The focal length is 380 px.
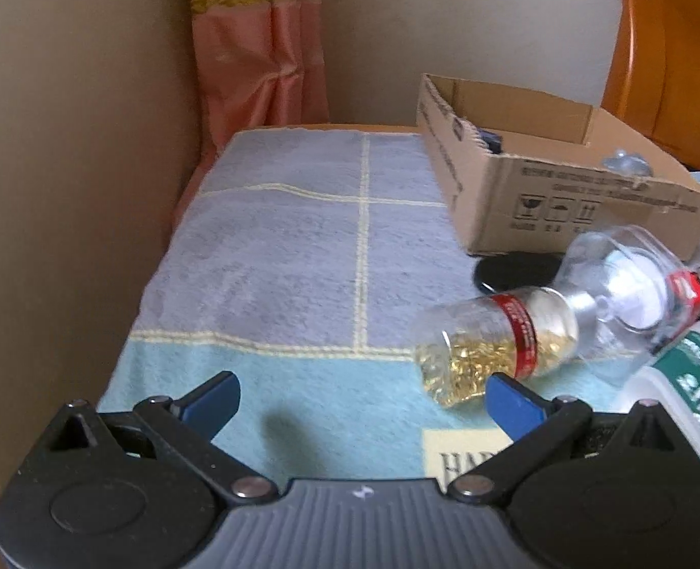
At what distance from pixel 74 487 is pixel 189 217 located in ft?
0.829

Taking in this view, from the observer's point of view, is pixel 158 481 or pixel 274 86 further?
pixel 274 86

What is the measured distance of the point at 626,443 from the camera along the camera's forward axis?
6.0 centimetres

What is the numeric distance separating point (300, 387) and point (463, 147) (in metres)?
0.184

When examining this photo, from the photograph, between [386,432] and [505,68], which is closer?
[386,432]

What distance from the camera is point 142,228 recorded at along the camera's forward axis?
539 mm

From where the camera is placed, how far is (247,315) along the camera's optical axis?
0.205 meters

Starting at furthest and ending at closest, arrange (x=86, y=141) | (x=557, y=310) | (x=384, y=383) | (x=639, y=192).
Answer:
(x=86, y=141) > (x=639, y=192) > (x=384, y=383) > (x=557, y=310)

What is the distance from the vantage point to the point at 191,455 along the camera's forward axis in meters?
0.068

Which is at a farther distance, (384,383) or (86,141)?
(86,141)

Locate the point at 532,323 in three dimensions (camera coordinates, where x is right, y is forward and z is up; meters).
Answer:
(0.080, 0.153, -0.017)

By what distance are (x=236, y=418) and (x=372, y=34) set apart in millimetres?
907

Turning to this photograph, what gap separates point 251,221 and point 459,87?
0.299m

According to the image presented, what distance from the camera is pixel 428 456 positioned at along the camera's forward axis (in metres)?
0.153

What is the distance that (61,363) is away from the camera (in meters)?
0.369

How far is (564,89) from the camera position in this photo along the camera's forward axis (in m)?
0.792

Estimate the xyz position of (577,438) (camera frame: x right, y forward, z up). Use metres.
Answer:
(0.055, 0.075, -0.037)

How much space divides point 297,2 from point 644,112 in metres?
0.779

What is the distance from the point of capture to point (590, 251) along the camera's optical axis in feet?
0.572

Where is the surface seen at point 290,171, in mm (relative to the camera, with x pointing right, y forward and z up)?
(-53, 327, 100)

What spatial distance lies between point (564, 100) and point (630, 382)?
40.0cm

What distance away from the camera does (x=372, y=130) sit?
42.1 cm

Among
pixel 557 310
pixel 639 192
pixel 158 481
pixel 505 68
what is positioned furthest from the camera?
pixel 505 68
